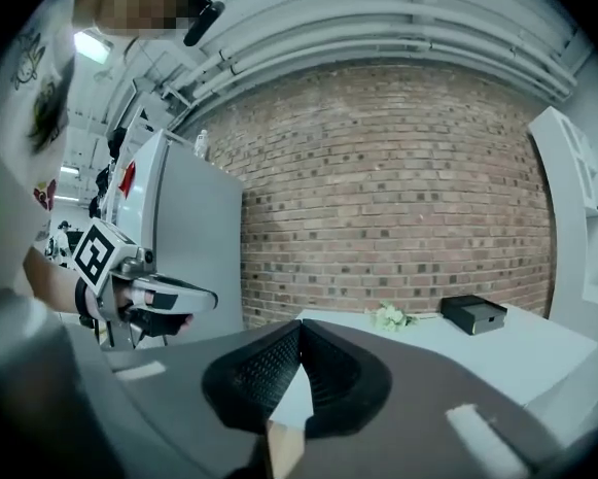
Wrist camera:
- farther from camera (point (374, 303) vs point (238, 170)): Point (238, 170)
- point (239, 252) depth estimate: 90.2 cm
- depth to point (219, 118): 120.9 cm
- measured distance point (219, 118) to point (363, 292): 185.9 cm
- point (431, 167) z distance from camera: 61.3 cm
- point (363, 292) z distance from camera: 71.5 cm
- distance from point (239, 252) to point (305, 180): 56.9 cm
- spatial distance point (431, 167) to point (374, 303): 76.6 cm
